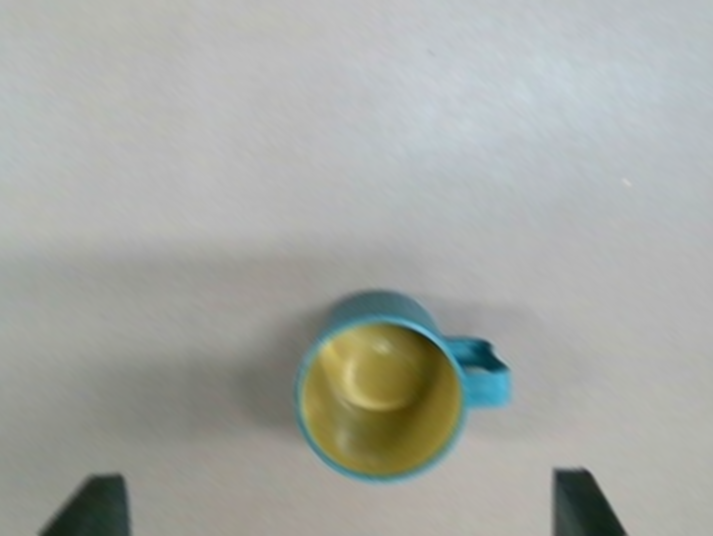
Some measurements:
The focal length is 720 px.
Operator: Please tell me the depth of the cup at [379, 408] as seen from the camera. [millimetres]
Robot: Depth: 417 mm.
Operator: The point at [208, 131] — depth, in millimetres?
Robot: Depth: 426 mm.
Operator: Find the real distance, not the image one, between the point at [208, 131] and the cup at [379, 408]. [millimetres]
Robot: ~189 mm
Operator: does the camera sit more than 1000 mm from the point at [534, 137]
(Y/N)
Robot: N
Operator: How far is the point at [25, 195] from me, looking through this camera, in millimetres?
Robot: The camera is 436 mm from the point at [25, 195].
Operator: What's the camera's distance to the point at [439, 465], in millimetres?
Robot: The camera is 448 mm from the point at [439, 465].
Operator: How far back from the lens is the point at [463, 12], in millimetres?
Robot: The depth is 409 mm.
